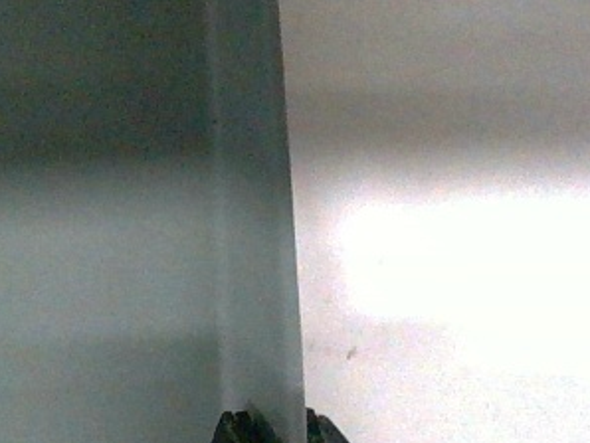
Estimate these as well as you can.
Query: Does pixel 286,416 or pixel 369,28 sit farther from the camera?
(A) pixel 369,28
(B) pixel 286,416
Result: (A)
Query: Estimate how far from the lens pixel 339,321 is.
(A) 20.3 inches
(B) 9.3 inches
(C) 2.0 inches
(D) 4.3 inches
Result: (D)
Query: Pixel 286,416 to pixel 163,376, how far?
(A) 0.2 inches
(B) 0.4 inches
(C) 0.9 inches
Result: (C)
Query: How far from the camera would you say pixel 163,376 is?
(A) 4.2 inches
(B) 17.2 inches
(C) 34.6 inches
(D) 8.5 inches
Result: (A)
